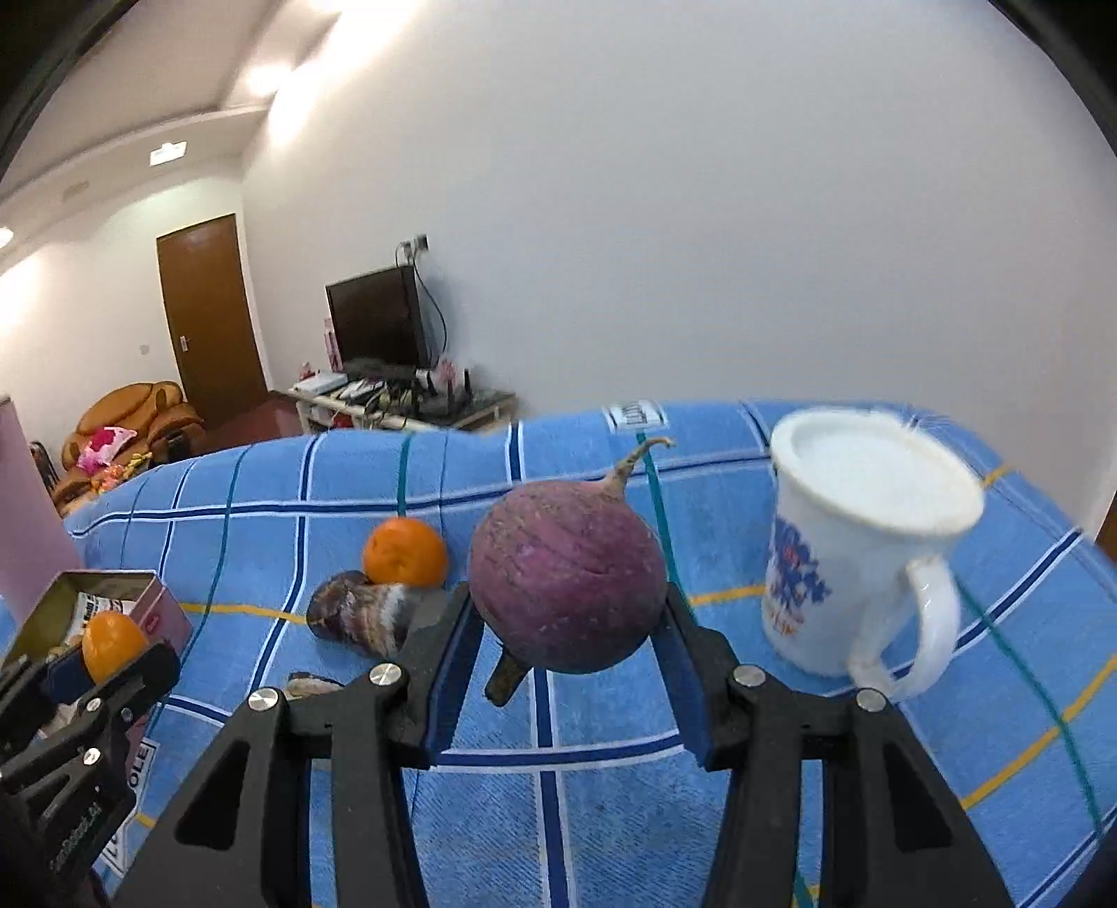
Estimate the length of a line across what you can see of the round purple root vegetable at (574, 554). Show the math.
Real size: about 4.6 cm
Opposite edges: (550, 481), (611, 665)
Size in pixels = sqrt((611 - 550)^2 + (665 - 481)^2) = 194 px
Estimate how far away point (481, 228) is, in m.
1.303
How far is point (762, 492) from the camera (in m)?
0.243
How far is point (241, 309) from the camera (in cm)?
305.1
